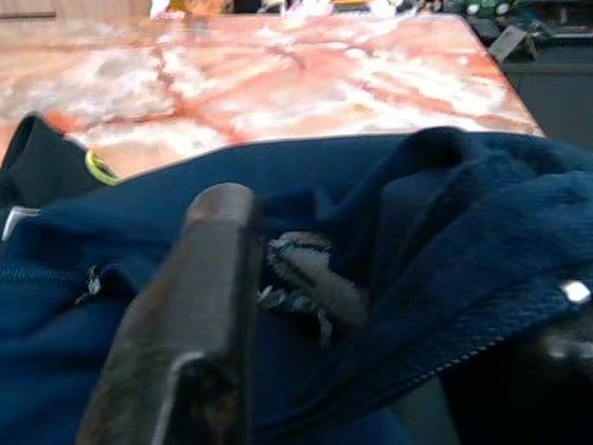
**Could you estimate how far pixel (126, 247) is from the camera, in m?**
0.134

**Which one's nearer, pixel (193, 95) or pixel (160, 6)?**
pixel (193, 95)

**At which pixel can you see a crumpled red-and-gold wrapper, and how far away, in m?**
No crumpled red-and-gold wrapper in view.

**How far from pixel (280, 83) is the navy garment seen at (17, 341), in m?**
0.427

